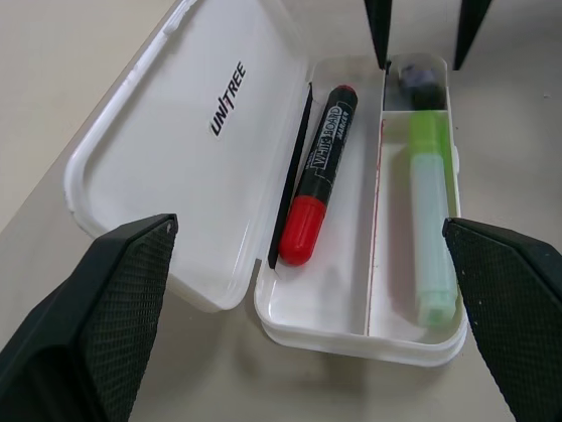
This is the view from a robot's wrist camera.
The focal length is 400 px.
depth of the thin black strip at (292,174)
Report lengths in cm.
21.6
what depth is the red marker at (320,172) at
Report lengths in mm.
209
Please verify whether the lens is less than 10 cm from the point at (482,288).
Yep.
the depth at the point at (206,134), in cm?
18.2
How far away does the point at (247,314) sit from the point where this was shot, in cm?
18.7
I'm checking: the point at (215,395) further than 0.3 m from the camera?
Nope.
